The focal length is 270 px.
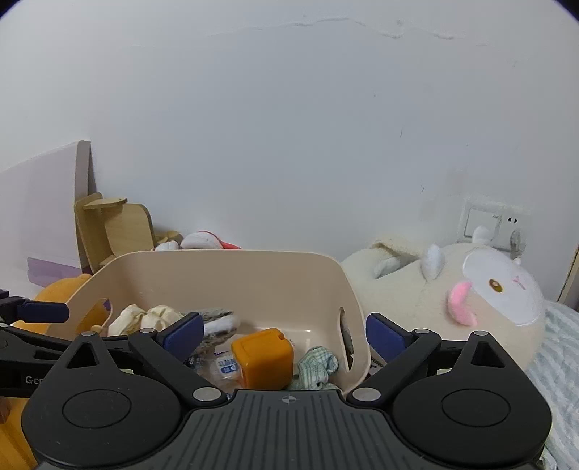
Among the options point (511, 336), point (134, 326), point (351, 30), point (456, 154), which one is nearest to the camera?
point (511, 336)

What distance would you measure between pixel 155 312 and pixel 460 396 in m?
0.277

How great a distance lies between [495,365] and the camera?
0.214ft

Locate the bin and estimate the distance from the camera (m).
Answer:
(216, 274), 0.337 m

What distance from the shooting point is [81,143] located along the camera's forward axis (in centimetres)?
44.3

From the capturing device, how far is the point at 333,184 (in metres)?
0.435

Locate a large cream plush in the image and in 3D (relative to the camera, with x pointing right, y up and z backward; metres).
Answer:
[470, 300], at (0.168, -0.043, -0.206)

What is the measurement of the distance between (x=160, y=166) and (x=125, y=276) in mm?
254

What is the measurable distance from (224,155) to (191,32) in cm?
25.6

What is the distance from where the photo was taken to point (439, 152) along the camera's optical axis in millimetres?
375

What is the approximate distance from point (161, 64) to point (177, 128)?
14.1 cm

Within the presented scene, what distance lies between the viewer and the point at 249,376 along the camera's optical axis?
8.83 inches

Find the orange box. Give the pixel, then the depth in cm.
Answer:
[262, 357], 22.7 cm

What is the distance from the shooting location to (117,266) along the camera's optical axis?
12.08 inches

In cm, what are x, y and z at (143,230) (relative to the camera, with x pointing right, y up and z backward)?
(-27.3, 4.3, -46.0)

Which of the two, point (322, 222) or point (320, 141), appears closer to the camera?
point (320, 141)

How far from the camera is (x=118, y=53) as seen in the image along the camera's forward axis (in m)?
0.367

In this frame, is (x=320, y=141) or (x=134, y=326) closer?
(x=134, y=326)

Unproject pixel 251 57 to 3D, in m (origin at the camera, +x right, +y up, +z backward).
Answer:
(-0.060, 0.323, -0.359)

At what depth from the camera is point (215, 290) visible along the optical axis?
346 millimetres
